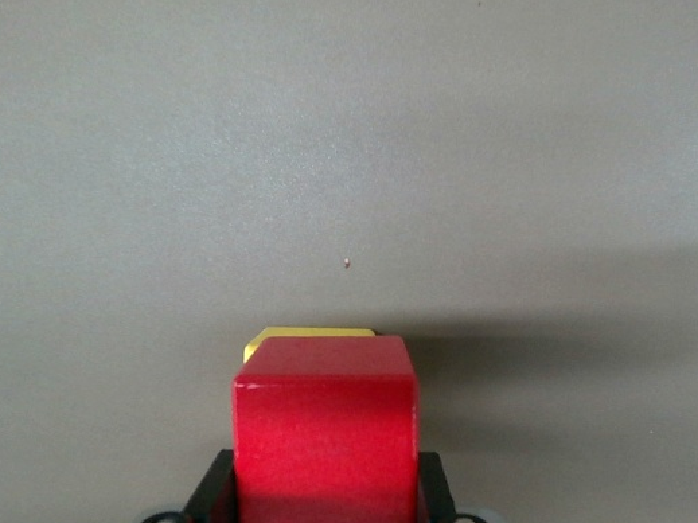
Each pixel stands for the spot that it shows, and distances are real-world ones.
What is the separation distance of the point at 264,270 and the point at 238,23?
0.11 m

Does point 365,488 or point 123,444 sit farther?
point 123,444

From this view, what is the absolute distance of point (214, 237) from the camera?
9.11 inches

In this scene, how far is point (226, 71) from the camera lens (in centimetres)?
22.8

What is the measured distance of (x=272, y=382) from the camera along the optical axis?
5.32 inches

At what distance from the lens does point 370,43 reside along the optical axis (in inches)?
8.94

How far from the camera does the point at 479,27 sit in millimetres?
226

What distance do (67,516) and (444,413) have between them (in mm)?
181

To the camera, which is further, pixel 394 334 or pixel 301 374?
pixel 394 334

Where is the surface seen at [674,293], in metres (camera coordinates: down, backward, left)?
(0.015, -0.231, -0.148)

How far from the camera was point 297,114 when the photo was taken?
229mm

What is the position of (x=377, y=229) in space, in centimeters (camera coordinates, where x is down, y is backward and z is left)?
(-1.4, -23.1, -1.2)

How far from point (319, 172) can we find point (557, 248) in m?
0.11

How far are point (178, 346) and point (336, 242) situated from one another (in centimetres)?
8.5

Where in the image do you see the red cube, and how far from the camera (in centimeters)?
[327,455], 13.6 centimeters

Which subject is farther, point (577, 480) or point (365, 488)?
point (577, 480)

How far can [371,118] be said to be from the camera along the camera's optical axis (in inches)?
9.00

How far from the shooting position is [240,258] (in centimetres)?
23.2
